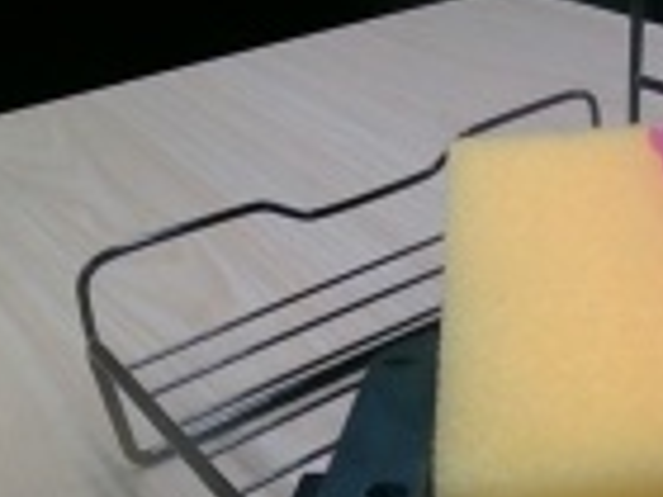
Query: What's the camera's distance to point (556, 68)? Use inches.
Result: 22.1 inches
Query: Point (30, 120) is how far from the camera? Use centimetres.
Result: 58.7 centimetres
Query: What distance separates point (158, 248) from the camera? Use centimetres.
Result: 43.0 centimetres
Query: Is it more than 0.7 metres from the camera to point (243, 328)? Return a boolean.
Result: False
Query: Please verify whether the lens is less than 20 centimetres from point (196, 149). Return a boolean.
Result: False
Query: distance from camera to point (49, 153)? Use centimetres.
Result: 54.1 centimetres
